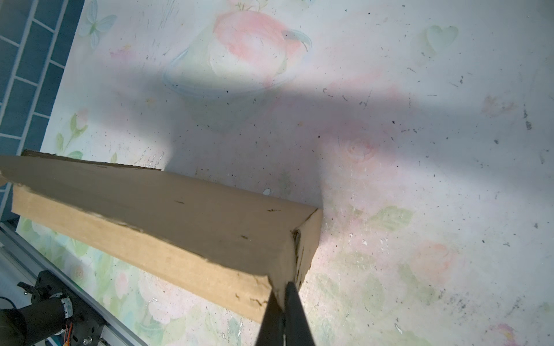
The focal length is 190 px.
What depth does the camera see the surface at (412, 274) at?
23.6 cm.
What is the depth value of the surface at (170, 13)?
37.5 cm.
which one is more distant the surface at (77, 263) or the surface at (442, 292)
The surface at (77, 263).
